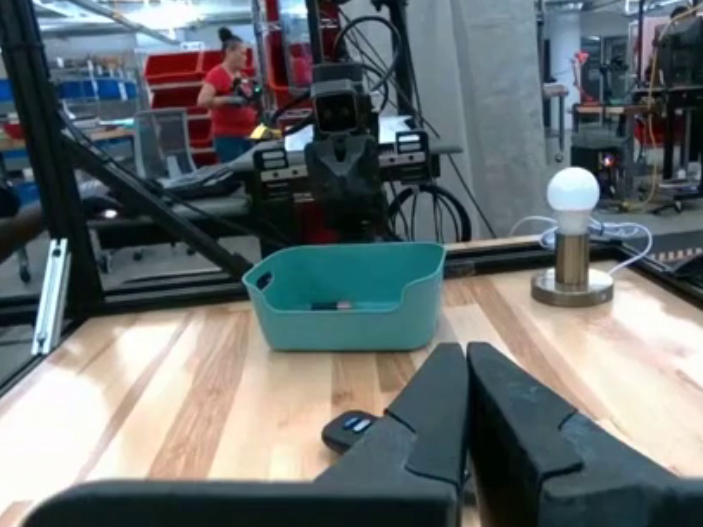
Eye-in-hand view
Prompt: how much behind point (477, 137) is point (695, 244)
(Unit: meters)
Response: 0.97 m

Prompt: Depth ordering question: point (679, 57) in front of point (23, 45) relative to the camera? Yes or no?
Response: no

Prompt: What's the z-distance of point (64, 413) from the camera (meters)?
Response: 0.53 m

